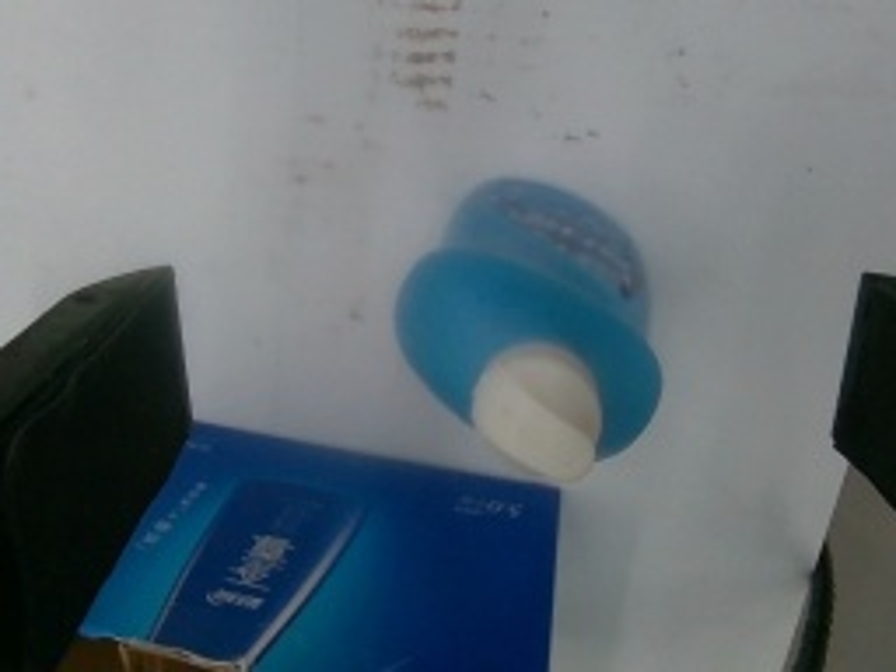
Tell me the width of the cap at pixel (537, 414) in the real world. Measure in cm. 3.4 centimeters wide.
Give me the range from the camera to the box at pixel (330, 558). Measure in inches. I'd estimate 13.1 inches.
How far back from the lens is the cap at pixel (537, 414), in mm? Around 188 millimeters.
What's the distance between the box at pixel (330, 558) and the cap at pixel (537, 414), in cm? It's about 18.6 centimeters.
